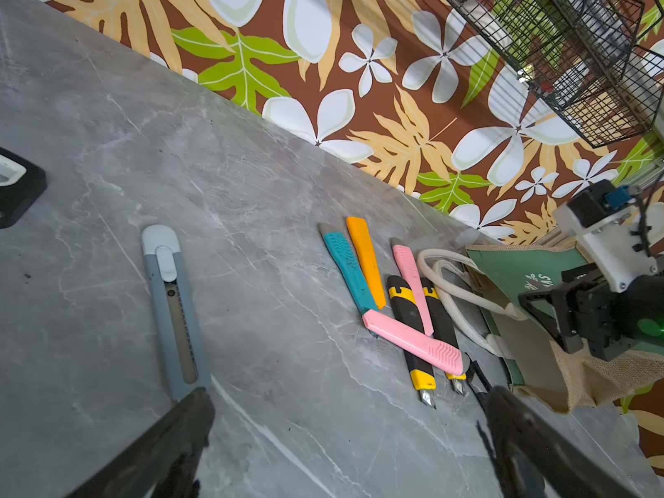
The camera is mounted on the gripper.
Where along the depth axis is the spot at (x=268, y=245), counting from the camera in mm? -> 334
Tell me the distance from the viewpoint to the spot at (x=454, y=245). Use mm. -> 591
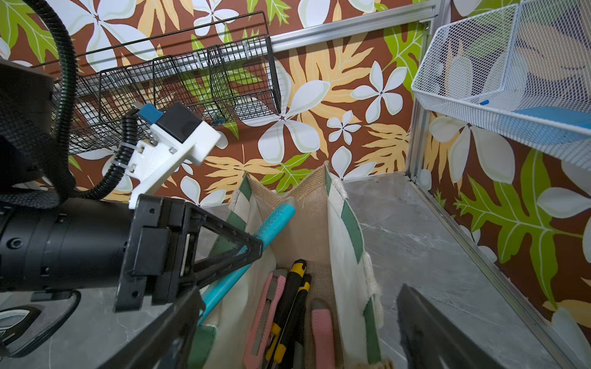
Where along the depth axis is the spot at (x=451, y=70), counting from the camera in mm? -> 411
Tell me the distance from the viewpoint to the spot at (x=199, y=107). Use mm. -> 547
